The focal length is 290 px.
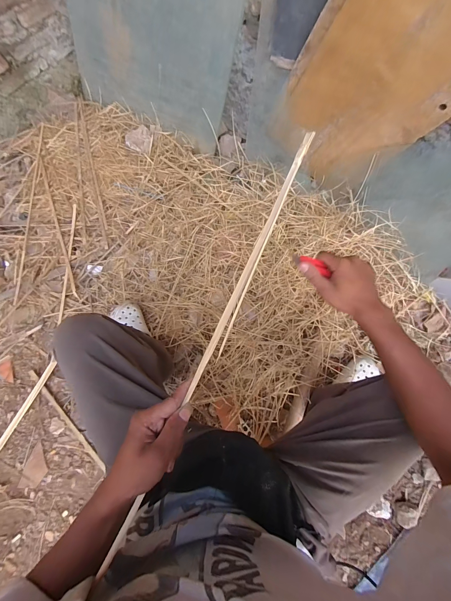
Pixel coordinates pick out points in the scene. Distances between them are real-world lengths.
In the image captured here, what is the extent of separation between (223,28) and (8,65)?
2.768 ft

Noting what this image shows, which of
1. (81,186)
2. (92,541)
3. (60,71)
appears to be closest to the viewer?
(92,541)

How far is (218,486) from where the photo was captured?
47.6cm

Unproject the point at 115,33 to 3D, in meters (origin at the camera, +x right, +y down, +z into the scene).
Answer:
(-0.385, -0.936, 1.003)

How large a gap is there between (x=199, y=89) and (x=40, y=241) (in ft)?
2.529

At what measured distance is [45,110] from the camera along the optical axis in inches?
48.25

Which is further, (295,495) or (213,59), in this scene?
(213,59)

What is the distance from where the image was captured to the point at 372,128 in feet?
2.777

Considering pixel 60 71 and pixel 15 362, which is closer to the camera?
pixel 15 362

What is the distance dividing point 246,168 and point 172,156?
0.309 m

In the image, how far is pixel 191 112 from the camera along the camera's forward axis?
1.058 m

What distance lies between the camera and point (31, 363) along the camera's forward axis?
0.932m

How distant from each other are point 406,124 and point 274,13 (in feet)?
1.545

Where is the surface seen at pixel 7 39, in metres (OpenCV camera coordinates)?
(-0.785, -0.942, 1.032)

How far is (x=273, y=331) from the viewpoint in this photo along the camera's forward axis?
0.895m

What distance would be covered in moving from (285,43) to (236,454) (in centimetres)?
103.6

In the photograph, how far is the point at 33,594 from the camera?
310 mm

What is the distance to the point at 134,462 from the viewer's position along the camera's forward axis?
1.027 feet

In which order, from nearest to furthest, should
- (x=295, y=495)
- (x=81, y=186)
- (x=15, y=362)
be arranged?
(x=295, y=495), (x=15, y=362), (x=81, y=186)

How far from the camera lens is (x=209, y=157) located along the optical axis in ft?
3.687

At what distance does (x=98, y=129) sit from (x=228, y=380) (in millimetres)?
1113

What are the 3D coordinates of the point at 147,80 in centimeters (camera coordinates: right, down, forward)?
(-28.6, -81.0, 105.4)

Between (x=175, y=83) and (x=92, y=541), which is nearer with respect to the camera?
(x=92, y=541)
